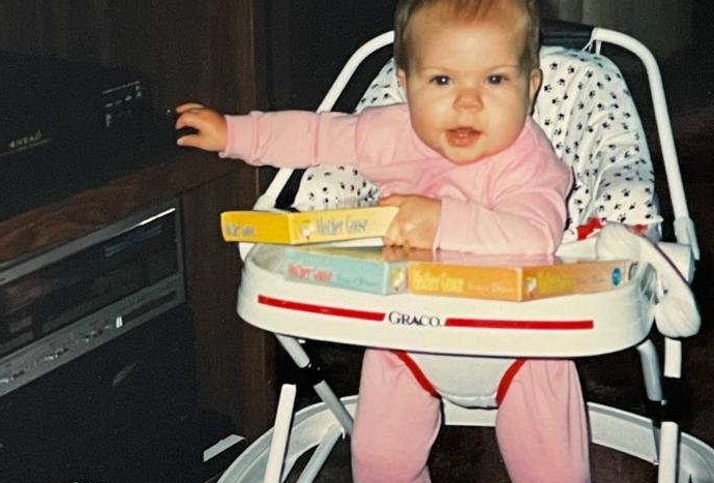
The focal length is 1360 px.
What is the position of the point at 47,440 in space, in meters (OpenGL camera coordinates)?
(-0.36, -0.23, -1.56)

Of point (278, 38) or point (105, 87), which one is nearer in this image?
point (105, 87)

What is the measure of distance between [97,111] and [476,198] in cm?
45

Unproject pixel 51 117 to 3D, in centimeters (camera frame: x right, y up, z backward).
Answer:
(-34, 14, -148)

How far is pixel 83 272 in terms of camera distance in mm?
1565

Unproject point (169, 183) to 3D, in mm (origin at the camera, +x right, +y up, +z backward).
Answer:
(-222, 69, -1598)

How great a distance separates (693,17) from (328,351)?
5.06ft

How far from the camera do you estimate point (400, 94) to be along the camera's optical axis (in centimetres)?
155

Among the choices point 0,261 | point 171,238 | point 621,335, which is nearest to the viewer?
point 621,335

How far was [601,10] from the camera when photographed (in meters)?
2.87

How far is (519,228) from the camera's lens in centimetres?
129

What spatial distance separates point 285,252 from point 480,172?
10.0 inches

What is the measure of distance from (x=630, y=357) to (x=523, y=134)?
34.0 inches

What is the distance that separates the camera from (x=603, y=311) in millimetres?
1180

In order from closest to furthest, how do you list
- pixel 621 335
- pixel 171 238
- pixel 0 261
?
pixel 621 335 < pixel 0 261 < pixel 171 238

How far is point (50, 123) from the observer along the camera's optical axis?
1.48 metres

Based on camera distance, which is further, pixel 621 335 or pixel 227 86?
pixel 227 86

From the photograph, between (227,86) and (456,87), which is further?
(227,86)

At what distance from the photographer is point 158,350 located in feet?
5.57

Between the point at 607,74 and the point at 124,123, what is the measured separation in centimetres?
56

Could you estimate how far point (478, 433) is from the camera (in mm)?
1951

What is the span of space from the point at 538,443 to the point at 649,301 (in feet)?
0.87

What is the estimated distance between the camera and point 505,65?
4.38ft
